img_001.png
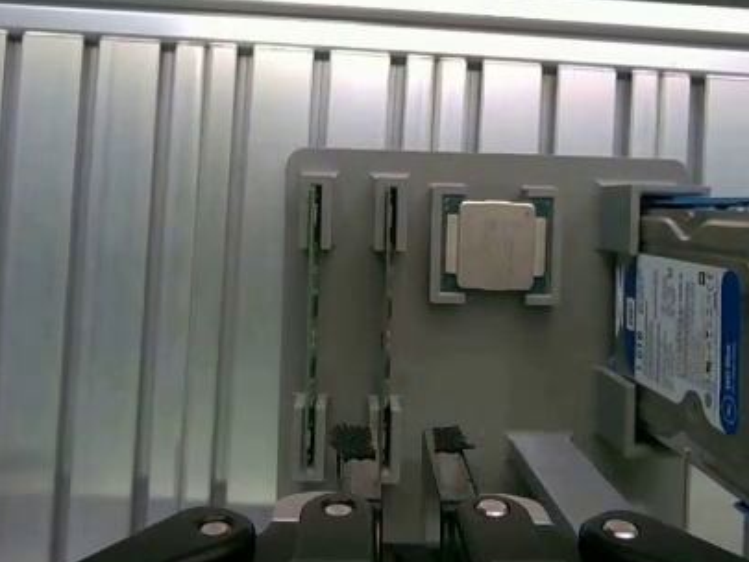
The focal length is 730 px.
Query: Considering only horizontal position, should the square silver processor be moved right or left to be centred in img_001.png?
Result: left
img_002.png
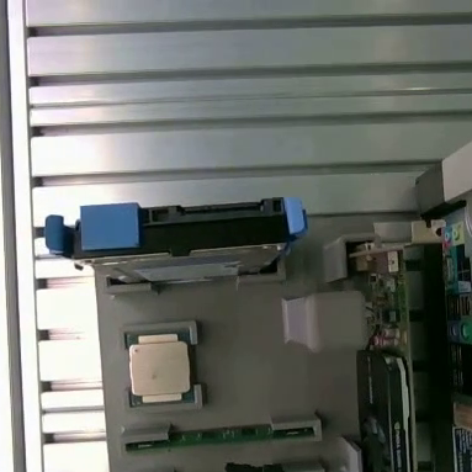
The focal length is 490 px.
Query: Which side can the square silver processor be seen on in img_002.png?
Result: left
